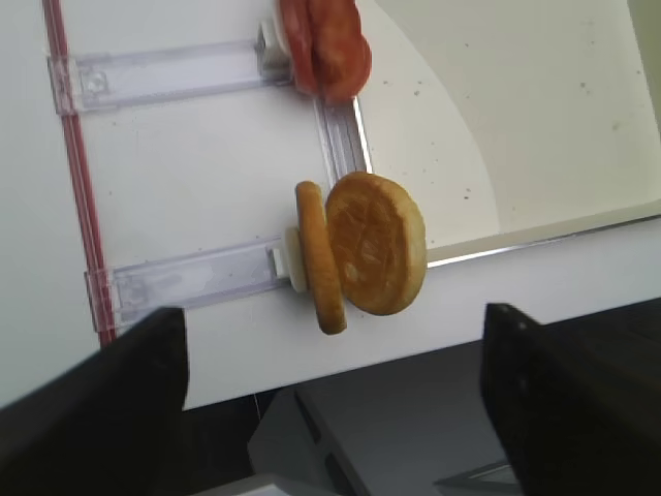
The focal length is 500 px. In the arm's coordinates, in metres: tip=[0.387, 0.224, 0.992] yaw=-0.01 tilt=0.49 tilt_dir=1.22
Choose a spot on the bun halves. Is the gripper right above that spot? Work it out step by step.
Bun halves: at (362, 249)
Spot straight below the gripper: (272, 295)
Error right in the image ≈ 0.052 m
Error up in the image ≈ 0.029 m
Image right, in the arm's axes = (cos(yaw), sin(yaw)) = (cos(-0.01), sin(-0.01)) = (1.000, -0.010)
Image up, in the arm's axes = (-sin(yaw), cos(yaw)) = (0.010, 1.000)
Move = error right · image right + error up · image up = 0.052 · (1.000, -0.010) + 0.029 · (0.010, 1.000) = (0.052, 0.028) m
Target = tip + move = (0.387, 0.224) + (0.052, 0.028) = (0.439, 0.252) m
Length of the move = √(0.052² + 0.028²) = 0.059 m
Lined up (within 0.02 m)? 0.059 ≥ 0.02, so no
